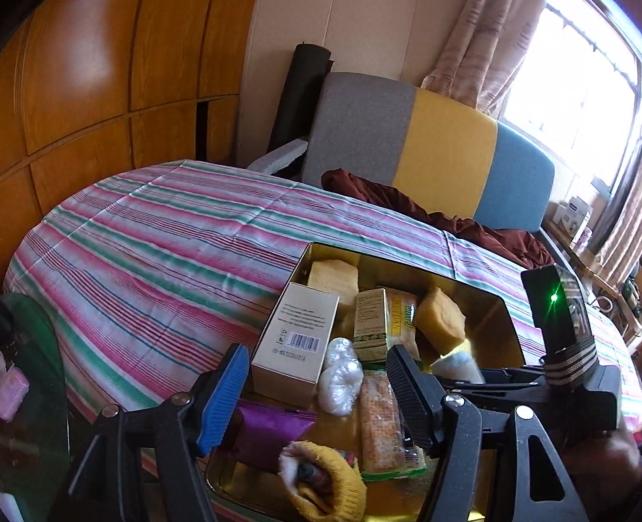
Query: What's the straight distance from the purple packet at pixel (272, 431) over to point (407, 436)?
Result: 10.7 cm
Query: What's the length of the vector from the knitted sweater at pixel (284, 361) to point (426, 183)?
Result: Knitted sweater not found
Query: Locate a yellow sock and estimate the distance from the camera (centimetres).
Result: (331, 481), 10.0 cm
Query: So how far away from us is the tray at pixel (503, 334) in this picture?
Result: 25.6 cm
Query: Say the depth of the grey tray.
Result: Not found
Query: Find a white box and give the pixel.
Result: (295, 342)
